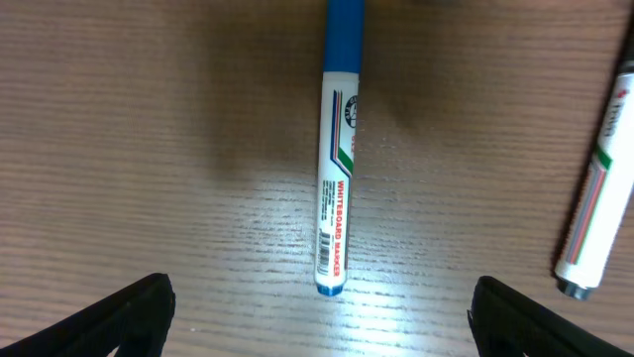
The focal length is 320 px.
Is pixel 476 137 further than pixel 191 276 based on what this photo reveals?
No

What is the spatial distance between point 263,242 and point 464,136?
0.108 meters

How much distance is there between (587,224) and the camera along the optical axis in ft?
0.464

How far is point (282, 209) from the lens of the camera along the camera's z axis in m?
0.156

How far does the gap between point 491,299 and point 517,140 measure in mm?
90

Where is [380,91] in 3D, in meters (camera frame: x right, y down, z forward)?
(0.027, -0.039, 0.142)

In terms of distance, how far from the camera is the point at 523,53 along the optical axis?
13.7cm

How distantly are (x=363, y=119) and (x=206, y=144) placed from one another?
73 millimetres

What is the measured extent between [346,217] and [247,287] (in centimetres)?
6.7

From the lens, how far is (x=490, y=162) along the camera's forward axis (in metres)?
0.147

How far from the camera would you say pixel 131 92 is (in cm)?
14.6

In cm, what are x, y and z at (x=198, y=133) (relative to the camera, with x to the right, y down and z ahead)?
(-5.6, -2.1, 14.9)

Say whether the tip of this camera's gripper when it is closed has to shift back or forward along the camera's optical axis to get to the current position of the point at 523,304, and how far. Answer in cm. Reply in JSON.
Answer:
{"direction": "back", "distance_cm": 2.1}

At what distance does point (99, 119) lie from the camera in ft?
0.490

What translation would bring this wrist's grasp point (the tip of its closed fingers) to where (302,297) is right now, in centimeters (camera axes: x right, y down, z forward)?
(-0.8, 2.7, 7.1)

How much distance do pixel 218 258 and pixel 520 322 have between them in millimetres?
133

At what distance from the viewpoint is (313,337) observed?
6.76 inches

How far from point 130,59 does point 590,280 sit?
23.0 centimetres

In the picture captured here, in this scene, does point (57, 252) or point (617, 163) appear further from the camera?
point (57, 252)

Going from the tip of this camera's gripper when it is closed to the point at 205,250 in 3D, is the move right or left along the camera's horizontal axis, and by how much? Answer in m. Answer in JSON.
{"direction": "left", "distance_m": 0.057}

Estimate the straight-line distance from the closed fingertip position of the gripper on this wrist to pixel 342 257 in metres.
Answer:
0.051

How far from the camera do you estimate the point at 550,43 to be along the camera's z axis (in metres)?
0.136

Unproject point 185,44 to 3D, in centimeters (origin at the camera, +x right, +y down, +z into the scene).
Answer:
(-5.9, -6.0, 14.1)

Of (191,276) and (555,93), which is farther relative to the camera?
(191,276)

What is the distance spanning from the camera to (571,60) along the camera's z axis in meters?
0.137
